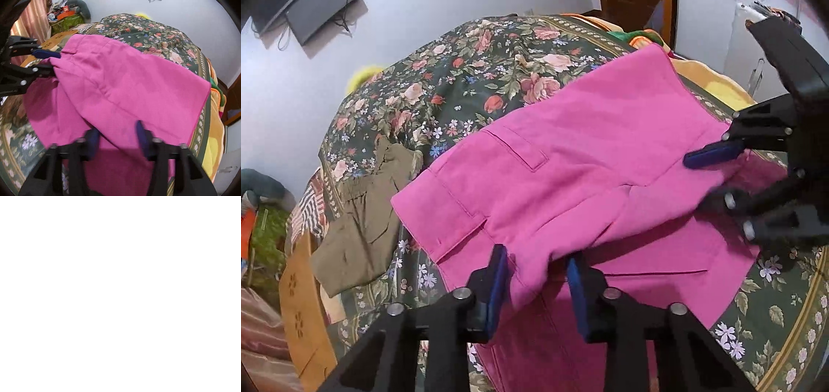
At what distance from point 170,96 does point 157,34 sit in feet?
1.40

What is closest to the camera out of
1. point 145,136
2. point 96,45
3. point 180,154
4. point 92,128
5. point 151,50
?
point 180,154

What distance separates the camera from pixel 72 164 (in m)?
0.05

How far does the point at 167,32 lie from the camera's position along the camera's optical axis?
1.164 ft

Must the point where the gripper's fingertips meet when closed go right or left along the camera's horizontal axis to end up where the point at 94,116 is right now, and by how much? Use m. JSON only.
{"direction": "left", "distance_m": 0.030}

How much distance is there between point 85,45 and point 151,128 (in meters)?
0.20

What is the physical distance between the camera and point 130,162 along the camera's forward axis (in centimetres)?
9.5

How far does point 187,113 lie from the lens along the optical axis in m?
0.12

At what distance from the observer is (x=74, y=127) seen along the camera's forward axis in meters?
0.11

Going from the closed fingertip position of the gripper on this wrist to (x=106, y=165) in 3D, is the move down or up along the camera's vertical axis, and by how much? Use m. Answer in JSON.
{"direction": "down", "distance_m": 0.041}

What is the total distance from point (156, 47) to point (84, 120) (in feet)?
0.88

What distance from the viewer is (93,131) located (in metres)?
0.10

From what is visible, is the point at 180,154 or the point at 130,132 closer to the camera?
the point at 180,154

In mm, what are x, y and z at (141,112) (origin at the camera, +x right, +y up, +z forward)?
(31, -17, 122)

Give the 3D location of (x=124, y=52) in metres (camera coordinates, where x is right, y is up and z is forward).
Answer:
(0.013, 0.087, 0.155)

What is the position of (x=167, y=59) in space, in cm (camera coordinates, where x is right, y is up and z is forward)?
(14.4, 11.7, 22.3)

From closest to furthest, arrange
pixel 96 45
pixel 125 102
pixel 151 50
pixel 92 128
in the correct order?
pixel 92 128 < pixel 125 102 < pixel 96 45 < pixel 151 50

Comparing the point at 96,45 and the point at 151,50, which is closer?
the point at 96,45

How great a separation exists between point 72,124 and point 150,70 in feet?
0.47

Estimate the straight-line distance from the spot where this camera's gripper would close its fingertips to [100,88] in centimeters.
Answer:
5.9

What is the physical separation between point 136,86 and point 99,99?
57 millimetres

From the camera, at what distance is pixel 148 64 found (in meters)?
0.15

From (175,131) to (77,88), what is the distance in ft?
0.50

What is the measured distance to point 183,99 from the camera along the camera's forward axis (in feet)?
0.42

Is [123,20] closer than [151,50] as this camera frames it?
No

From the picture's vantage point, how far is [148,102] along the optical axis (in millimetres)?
128

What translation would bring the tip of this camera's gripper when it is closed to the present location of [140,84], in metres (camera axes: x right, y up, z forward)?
(0.034, 0.060, 0.009)
